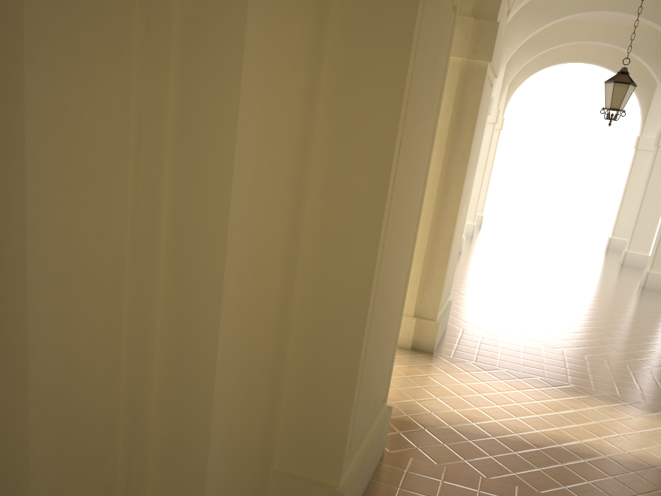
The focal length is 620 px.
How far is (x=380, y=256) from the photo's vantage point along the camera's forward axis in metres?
3.61

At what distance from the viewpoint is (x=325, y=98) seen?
11.5 feet

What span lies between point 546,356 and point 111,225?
748 cm

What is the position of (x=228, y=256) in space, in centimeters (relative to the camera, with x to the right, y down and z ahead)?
(-44, 4, 271)

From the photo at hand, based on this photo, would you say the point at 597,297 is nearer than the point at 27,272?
No

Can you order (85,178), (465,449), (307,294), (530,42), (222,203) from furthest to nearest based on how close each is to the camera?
(530,42)
(465,449)
(307,294)
(222,203)
(85,178)

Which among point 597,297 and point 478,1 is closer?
point 478,1

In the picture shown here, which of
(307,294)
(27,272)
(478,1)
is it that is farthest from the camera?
(478,1)

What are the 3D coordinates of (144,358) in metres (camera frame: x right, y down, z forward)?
(-0.84, 0.50, 2.76)

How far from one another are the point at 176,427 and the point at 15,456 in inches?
31.8

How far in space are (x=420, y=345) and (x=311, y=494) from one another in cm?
451

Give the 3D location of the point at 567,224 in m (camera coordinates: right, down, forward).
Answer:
(11.65, -1.13, 30.76)

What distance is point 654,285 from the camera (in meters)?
15.4

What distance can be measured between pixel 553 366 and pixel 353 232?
226 inches

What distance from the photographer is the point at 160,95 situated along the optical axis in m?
2.59

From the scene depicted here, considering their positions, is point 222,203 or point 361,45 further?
point 361,45

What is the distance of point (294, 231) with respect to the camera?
3.47 meters

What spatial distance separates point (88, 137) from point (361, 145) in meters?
1.59

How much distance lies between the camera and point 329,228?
358 cm

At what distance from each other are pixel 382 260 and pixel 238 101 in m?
1.44

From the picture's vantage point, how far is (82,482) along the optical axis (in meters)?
2.50

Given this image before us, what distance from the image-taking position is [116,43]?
2.34 m

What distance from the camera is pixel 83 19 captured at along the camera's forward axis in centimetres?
217
